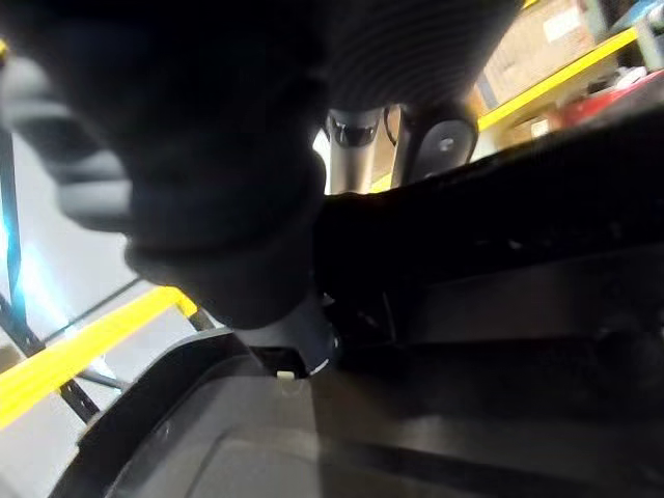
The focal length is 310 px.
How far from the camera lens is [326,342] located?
4.11 inches

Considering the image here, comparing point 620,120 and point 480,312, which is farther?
point 480,312

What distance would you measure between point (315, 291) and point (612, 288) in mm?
75

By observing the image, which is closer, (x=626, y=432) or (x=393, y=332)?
(x=626, y=432)

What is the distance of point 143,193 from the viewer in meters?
0.050

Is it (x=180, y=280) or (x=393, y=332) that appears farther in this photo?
(x=393, y=332)

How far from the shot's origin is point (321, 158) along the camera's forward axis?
64mm

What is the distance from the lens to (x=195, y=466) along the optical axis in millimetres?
119

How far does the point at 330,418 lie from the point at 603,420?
0.065 m

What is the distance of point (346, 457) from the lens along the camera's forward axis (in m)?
0.085

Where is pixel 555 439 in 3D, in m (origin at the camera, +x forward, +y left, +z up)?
(0.066, -0.049, -0.038)

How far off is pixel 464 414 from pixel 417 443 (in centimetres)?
1.4

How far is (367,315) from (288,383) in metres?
0.039

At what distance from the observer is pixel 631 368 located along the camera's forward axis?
6.8 cm

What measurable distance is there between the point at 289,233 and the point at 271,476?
0.079 m

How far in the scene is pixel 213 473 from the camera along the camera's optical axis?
0.111 m

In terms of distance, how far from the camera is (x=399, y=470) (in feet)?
0.249

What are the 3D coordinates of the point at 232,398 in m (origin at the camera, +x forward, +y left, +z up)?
(0.129, 0.037, -0.057)

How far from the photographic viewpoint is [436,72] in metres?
0.065

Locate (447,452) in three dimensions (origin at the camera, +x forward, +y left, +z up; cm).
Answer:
(7.3, -2.9, -4.5)

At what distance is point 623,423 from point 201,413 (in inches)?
5.46
